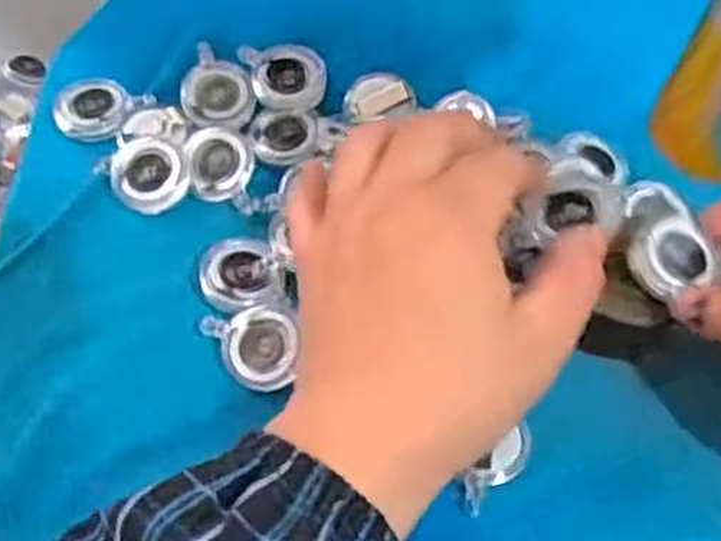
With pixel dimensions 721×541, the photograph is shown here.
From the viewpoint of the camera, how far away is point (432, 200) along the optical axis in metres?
0.259

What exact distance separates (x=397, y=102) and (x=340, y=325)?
0.145m

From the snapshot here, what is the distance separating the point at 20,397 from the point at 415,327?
0.489 feet

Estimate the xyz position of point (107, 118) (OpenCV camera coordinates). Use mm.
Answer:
(-109, -65, 371)

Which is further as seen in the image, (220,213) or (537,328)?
(220,213)

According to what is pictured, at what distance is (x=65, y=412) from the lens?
0.975 feet

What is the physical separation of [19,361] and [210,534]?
135 millimetres

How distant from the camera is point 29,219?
0.352 m

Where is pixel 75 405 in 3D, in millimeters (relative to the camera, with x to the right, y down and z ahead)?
(-99, 47, 299)

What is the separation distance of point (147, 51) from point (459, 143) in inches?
6.85

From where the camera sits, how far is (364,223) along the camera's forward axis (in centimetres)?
26.7

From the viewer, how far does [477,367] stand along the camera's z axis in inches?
9.49

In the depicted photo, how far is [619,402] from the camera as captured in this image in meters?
0.303

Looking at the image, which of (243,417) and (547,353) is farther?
(243,417)

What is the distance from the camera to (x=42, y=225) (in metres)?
0.350

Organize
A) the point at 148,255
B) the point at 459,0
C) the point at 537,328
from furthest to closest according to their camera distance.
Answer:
the point at 459,0 → the point at 148,255 → the point at 537,328

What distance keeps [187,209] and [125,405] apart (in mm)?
87

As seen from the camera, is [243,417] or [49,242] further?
[49,242]

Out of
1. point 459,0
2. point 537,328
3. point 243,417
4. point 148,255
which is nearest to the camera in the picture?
point 537,328

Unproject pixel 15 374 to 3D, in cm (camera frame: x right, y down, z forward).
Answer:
(-12.3, 3.7, 30.6)

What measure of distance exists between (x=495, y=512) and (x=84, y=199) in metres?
0.206

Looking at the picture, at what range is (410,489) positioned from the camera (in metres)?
0.234

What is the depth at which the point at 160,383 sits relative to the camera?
305 millimetres
